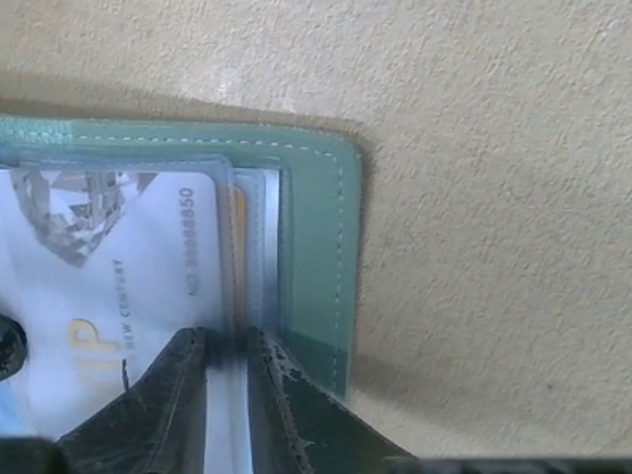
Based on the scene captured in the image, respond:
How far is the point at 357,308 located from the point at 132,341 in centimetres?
5.1

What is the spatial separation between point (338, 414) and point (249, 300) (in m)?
0.055

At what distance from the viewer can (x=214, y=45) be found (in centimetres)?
13.2

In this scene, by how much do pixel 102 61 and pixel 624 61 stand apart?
97 millimetres

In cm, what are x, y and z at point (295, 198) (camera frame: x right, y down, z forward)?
(-0.4, -0.8, 13.7)

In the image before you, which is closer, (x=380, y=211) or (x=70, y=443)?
(x=70, y=443)

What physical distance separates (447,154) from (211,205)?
0.046 m

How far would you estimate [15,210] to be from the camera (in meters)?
0.142

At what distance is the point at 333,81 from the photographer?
0.128 metres

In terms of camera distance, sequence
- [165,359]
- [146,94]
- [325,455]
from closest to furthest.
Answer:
1. [325,455]
2. [165,359]
3. [146,94]

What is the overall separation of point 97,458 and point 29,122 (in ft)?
0.312

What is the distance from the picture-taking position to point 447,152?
12.7 cm

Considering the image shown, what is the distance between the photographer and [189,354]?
12.0 centimetres

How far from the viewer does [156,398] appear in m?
0.097

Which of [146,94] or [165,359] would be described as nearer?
[165,359]

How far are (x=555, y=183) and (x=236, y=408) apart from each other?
0.083 meters

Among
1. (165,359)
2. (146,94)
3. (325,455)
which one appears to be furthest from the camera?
(146,94)

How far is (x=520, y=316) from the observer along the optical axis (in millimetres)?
136

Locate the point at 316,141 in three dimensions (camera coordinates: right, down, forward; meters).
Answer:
(0.000, -0.018, 0.132)

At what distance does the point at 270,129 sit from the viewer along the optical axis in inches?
5.27

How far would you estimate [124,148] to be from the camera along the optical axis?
14.0 cm

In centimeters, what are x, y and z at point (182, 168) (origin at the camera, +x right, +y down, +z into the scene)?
(-2.7, -1.4, 13.6)

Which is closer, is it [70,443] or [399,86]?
[70,443]
